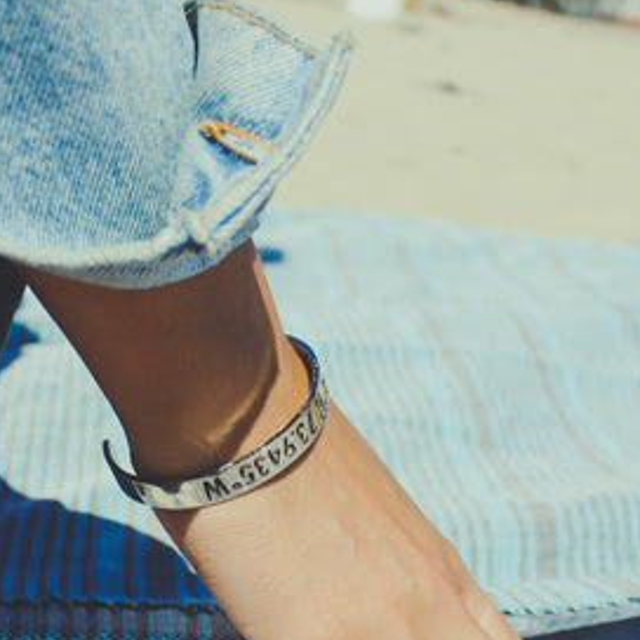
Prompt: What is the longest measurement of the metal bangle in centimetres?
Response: Best guess, 6.0 centimetres.

